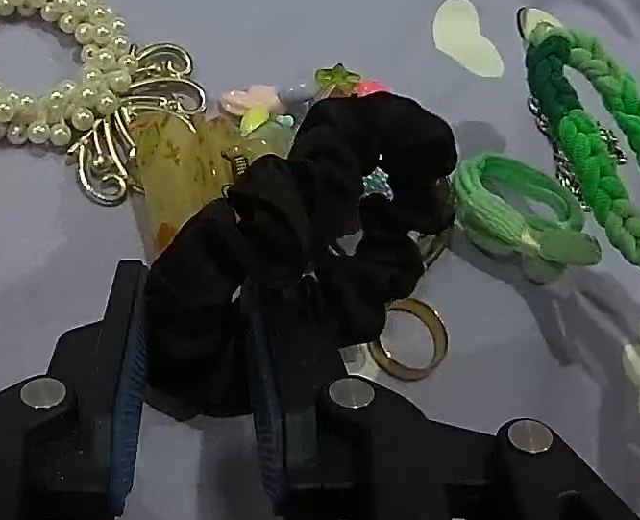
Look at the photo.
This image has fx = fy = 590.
Operator: The spot at [50, 230] closer than 200 millimeters to the lens? Write 1 for yes and 0 for no.
Robot: 1
Operator: The spot at [183, 204] closer than 270 millimeters to the lens? Write 1 for yes and 0 for no.
Robot: 1
Operator: The spot at [111, 210] closer than 60 millimeters to the lens? Write 1 for yes and 0 for no.
Robot: 0
Operator: The spot at [465, 175] closer than 82 millimeters to the lens? Write 1 for yes and 0 for no.
Robot: 0
